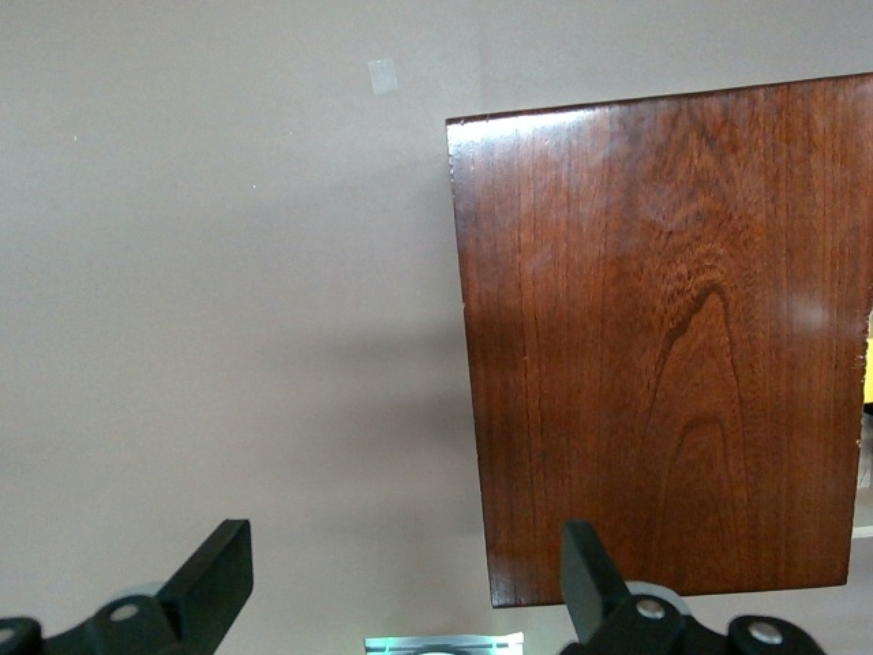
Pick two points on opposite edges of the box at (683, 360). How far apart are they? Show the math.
Actual size ≈ 33.7 cm
Opposite edges: (658, 99), (706, 594)
Size in pixels = √((706 - 658)² + (594 - 99)²) = 497 px
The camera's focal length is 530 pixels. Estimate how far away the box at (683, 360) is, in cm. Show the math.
Depth = focal length · actual size / size in pixels = 530 · 33.7 / 497 = 35.9 cm
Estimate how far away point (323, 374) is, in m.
0.57
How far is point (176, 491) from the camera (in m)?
0.61
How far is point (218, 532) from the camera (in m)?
0.14
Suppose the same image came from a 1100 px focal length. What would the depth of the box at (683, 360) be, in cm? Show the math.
Depth = focal length · actual size / size in pixels = 1100 · 33.7 / 497 = 74.6 cm
